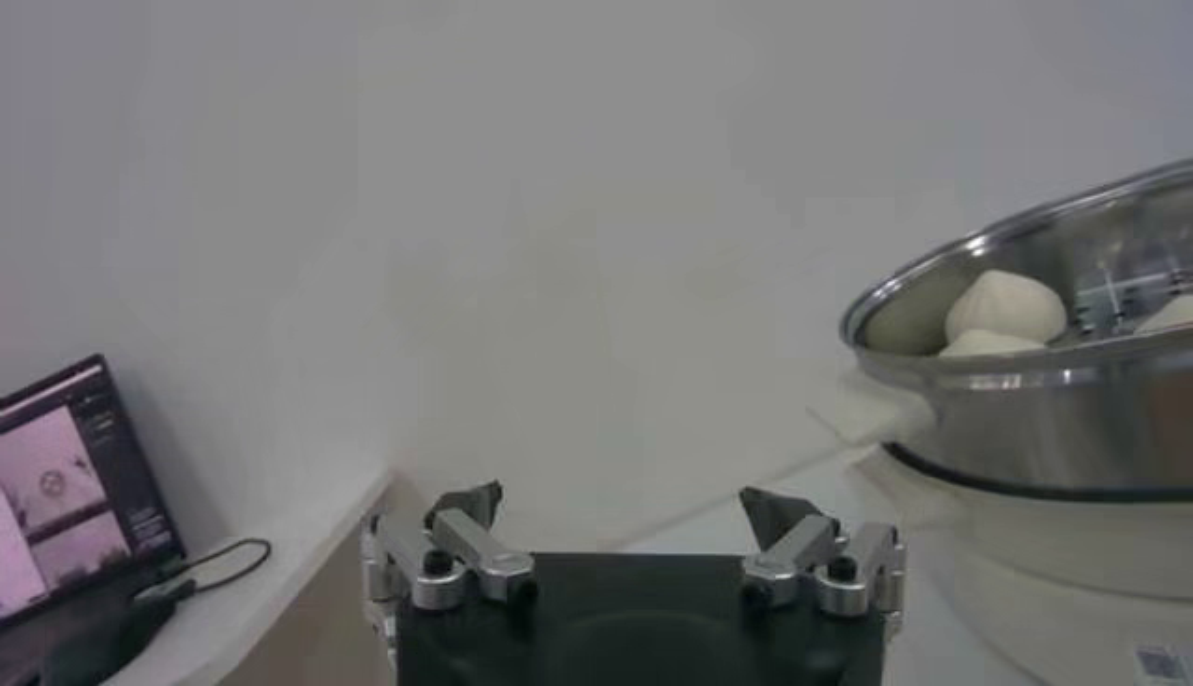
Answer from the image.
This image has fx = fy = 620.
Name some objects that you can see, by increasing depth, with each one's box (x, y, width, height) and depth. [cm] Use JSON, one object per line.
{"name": "metal steamer pot", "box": [841, 160, 352, 341], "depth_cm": 25.5}
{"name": "white steamed bun", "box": [939, 330, 107, 28], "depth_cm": 39.8}
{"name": "white steamed bun", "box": [945, 270, 121, 73], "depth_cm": 43.1}
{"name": "black laptop", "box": [0, 356, 185, 330], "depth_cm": 73.4}

